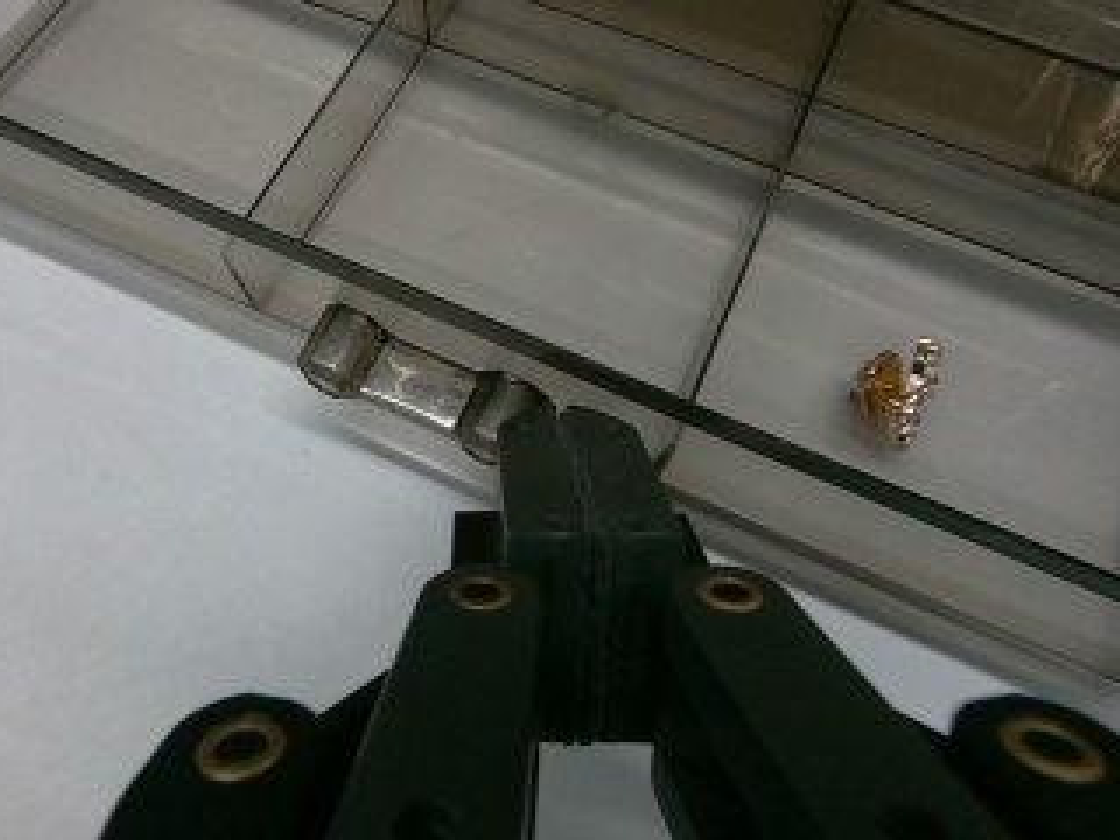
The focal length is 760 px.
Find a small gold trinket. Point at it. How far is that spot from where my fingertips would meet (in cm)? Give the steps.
Where the fingertips would meet: at (555, 478), depth ~ 11.2 cm
Small gold trinket: at (897, 390), depth ~ 12.4 cm
Ahead = object depth - fingertip depth = 12.4 - 11.2 = 1.2 cm
Right of the fingertips ~ 5.7 cm
Down from the fingertips ~ -1.3 cm
Distance = sqrt(ahead**2 + right**2 + down**2) = sqrt(1.2**2 + 5.7**2 + (-1.3)**2) = 6.0 cm
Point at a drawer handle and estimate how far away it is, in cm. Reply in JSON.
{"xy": [414, 376], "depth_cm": 9.7}
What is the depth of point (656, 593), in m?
0.076
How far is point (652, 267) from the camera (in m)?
0.135
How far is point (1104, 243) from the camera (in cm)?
13.8
